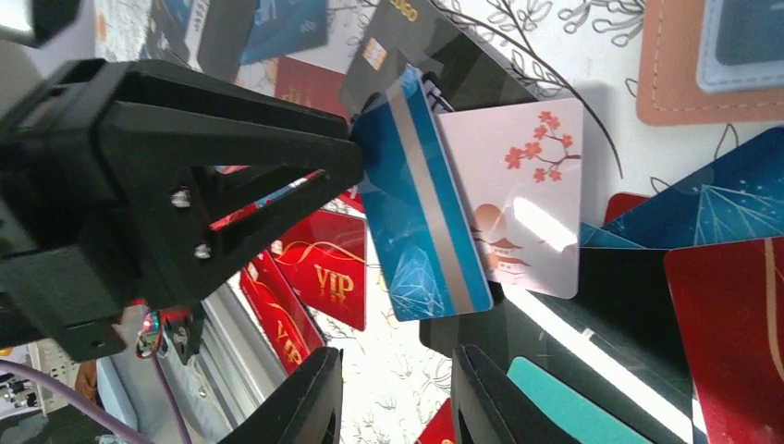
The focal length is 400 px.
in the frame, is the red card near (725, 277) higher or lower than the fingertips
higher
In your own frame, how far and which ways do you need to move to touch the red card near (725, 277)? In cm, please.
7.3 centimeters right / 2.3 centimeters up / 0.6 centimeters forward
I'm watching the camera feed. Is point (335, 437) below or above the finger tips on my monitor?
below
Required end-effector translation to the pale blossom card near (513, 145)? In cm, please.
3.3 centimeters right / 4.2 centimeters up / 4.8 centimeters forward
